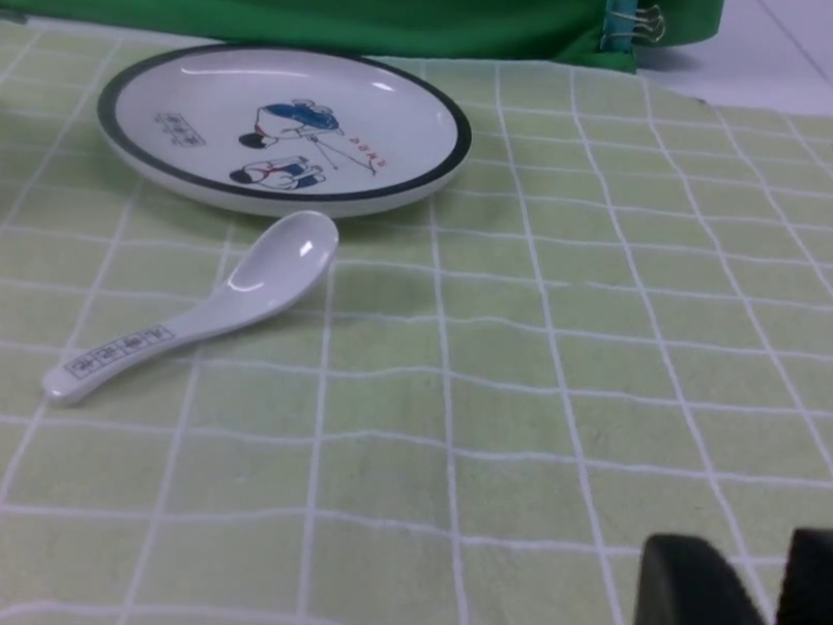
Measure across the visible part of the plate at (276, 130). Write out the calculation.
Real span ≈ 18.1 cm
Edges: (98, 114), (468, 151)
Apparent span = √((468 − 98)² + (151 − 114)²) = 372 px
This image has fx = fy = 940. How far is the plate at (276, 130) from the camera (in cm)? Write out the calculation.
Distance from the camera = focal length × real span / apparent span = 940 × 18.1 / 372 = 45.7 cm
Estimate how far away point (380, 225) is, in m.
0.46
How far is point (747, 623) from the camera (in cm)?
9.5
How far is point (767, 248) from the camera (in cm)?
48.5
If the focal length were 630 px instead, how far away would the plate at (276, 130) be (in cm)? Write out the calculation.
Distance from the camera = focal length × real span / apparent span = 630 × 18.1 / 372 = 30.7 cm
